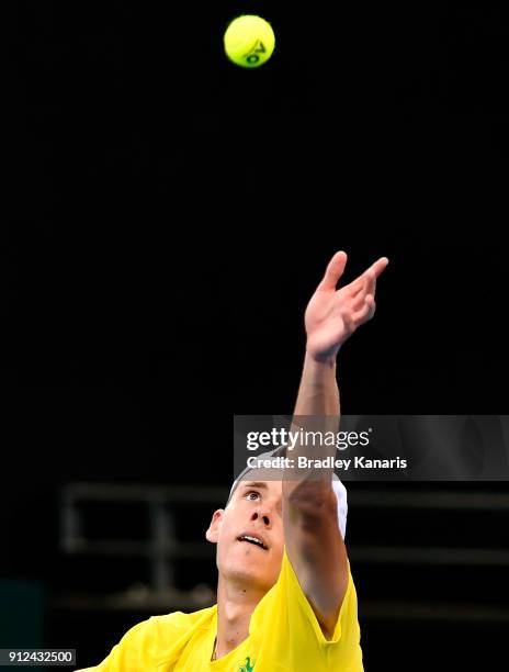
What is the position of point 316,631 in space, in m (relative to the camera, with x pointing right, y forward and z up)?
(0.19, 8.77, -0.92)

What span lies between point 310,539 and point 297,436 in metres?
0.36

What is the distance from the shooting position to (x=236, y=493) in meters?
10.7

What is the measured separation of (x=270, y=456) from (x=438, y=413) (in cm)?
1075

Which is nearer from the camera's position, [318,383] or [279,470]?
[318,383]

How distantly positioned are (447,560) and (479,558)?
10.1 inches

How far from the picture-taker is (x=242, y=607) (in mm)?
10180

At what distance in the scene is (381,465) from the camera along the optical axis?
50.5 ft

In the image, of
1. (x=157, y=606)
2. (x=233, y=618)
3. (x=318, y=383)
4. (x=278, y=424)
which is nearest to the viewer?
(x=318, y=383)

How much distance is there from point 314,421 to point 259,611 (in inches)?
49.9

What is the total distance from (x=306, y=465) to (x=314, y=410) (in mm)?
190

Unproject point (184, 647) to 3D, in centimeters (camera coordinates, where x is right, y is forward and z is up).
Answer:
(-27, 1082, -119)

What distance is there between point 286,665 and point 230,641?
1.23 meters

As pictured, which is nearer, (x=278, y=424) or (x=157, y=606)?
(x=278, y=424)

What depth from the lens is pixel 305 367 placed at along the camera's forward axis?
852 centimetres

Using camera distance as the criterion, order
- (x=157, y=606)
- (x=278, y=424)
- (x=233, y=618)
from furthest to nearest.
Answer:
(x=157, y=606), (x=278, y=424), (x=233, y=618)

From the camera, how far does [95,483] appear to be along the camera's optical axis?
21.8 m

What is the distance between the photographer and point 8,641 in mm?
15555

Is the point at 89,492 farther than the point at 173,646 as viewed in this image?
Yes

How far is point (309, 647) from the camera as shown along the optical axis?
8.84 metres

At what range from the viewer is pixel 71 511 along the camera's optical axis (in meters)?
20.6

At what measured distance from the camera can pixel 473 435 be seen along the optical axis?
14625 mm

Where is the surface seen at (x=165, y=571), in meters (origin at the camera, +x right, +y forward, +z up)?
(-0.64, 20.33, -1.70)
